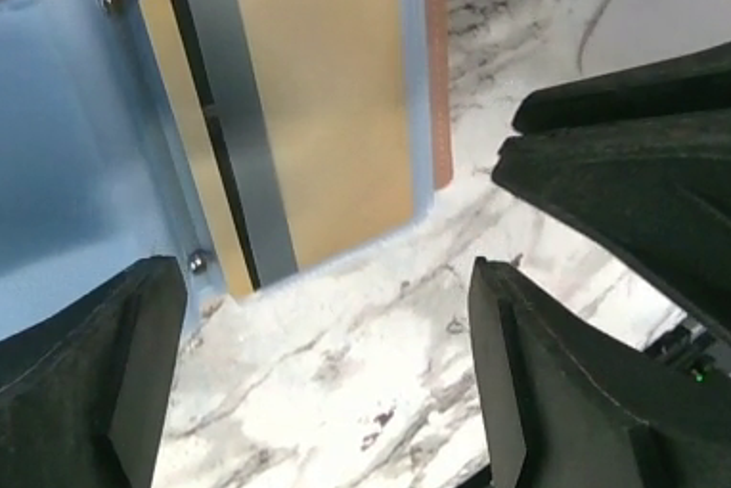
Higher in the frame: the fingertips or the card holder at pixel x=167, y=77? The card holder at pixel x=167, y=77 is higher in the frame.
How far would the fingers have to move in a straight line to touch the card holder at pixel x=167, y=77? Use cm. The card holder at pixel x=167, y=77 lies roughly 5.0 centimeters from the fingertips.
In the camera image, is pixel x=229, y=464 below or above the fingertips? Pixel x=229, y=464 appears below the fingertips in the camera image.
